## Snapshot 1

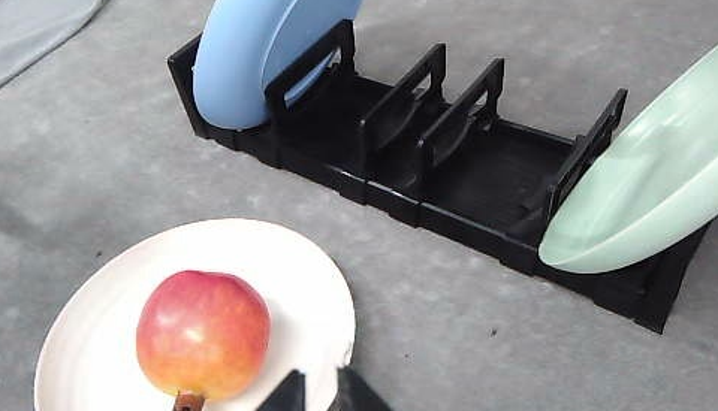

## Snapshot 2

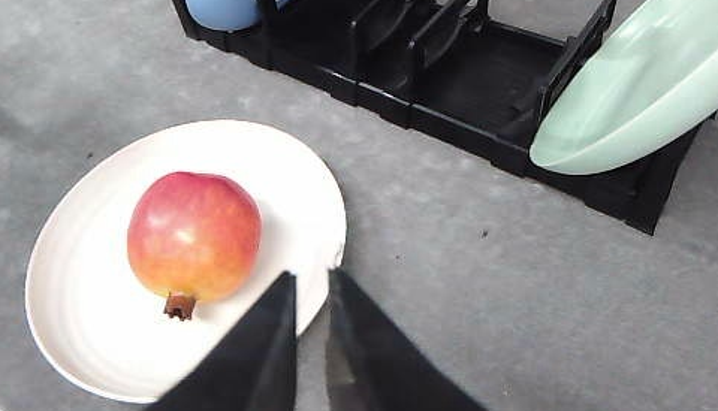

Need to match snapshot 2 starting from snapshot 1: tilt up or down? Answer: Down
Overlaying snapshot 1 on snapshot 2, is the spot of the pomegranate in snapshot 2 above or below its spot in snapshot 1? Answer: Above
